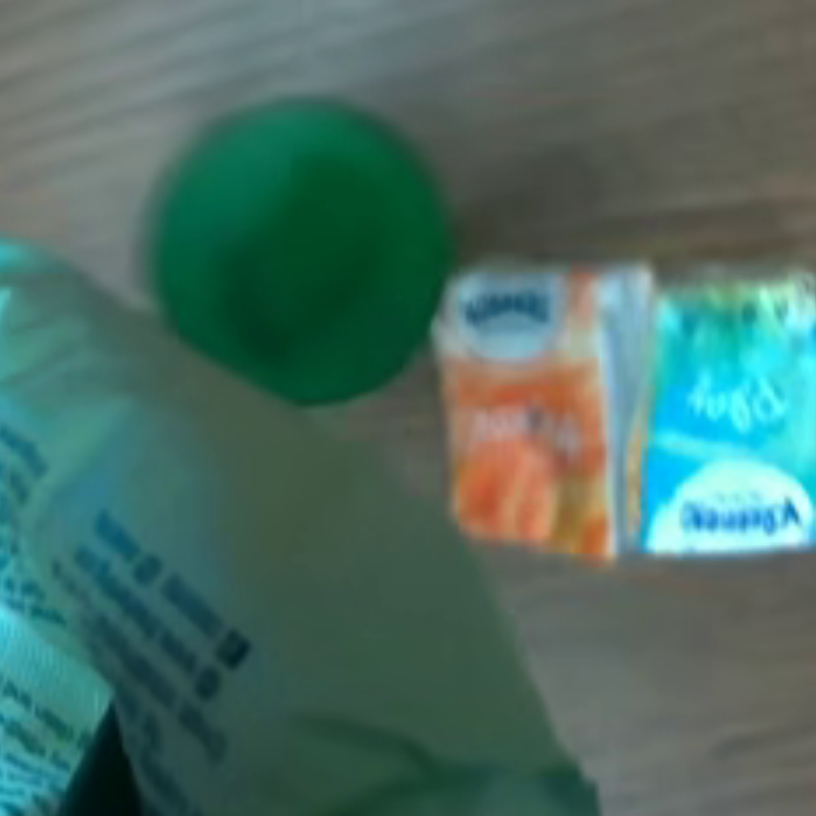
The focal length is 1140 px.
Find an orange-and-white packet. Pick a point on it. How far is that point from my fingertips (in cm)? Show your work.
Where the fingertips would meet: at (278, 755), depth ≈ 9.5 cm
Orange-and-white packet: at (544, 323), depth ≈ 28.0 cm
Ahead = object depth - fingertip depth = 28.0 - 9.5 = 18.5 cm
Right of the fingertips ≈ 6.5 cm
Down from the fingertips ≈ -3.8 cm
Distance = sqrt(ahead^2 + right^2 + down^2) = sqrt(18.5^2 + 6.5^2 + (-3.8)^2) = 20.0 cm
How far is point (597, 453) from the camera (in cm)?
28.0
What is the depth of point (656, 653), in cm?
33.9
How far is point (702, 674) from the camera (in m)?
0.340
